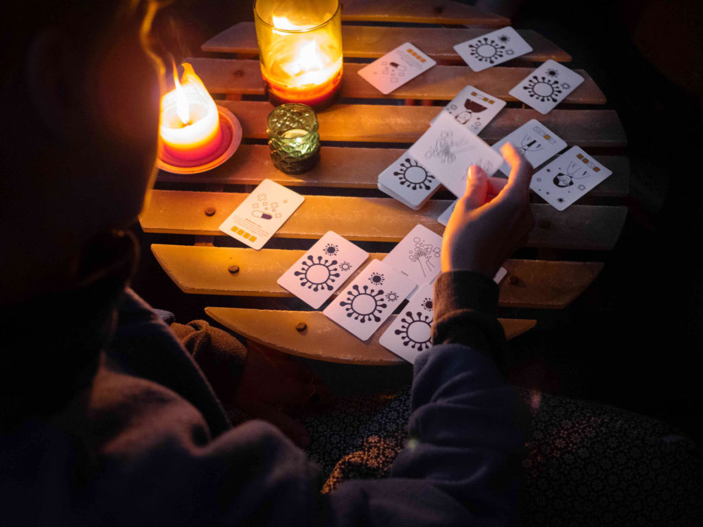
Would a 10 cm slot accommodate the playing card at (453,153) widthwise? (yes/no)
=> yes
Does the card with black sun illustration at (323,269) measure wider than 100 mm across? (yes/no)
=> no
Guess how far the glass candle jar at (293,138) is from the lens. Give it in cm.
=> 74.6 cm
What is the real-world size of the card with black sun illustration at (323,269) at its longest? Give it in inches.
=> 3.4 in
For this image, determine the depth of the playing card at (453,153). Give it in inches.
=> 30.4 in
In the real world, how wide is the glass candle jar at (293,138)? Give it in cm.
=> 5.9 cm
